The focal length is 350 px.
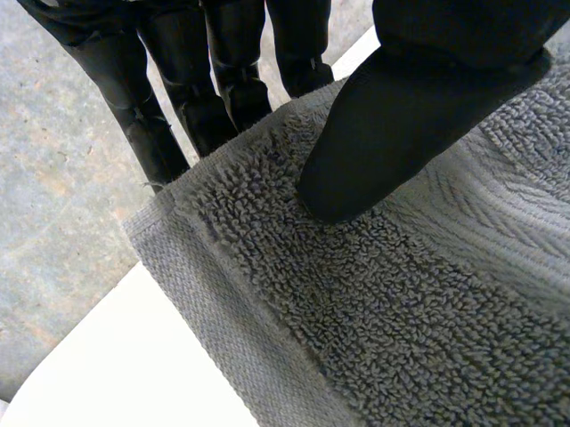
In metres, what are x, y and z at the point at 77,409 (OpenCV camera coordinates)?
(-0.186, 0.173, 0.310)

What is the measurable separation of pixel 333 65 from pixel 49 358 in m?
0.616

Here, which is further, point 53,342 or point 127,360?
point 53,342

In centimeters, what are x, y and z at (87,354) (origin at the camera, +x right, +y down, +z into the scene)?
(-22.2, 15.5, 38.9)

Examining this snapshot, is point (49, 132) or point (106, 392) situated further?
point (49, 132)

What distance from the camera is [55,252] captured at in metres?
0.468

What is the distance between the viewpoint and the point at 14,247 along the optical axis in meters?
0.447

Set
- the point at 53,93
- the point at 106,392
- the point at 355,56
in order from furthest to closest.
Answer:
the point at 355,56 > the point at 53,93 > the point at 106,392

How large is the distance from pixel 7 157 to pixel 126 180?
0.136 metres

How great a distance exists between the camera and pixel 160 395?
23.9 centimetres

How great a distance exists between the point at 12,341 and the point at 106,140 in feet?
0.979

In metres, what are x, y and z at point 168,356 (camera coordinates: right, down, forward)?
(-0.090, 0.108, 0.268)

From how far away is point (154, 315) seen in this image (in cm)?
34.0

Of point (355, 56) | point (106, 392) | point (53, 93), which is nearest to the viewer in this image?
point (106, 392)

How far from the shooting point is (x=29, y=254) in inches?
17.93

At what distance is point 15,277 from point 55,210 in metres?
0.102

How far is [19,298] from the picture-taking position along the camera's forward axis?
460mm

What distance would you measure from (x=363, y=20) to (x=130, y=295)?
1.891 feet

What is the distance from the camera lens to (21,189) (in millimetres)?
438

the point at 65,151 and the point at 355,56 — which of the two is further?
the point at 355,56

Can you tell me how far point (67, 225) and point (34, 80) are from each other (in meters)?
0.184

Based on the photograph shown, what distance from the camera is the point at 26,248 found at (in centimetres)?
45.3

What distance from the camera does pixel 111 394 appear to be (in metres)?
0.287
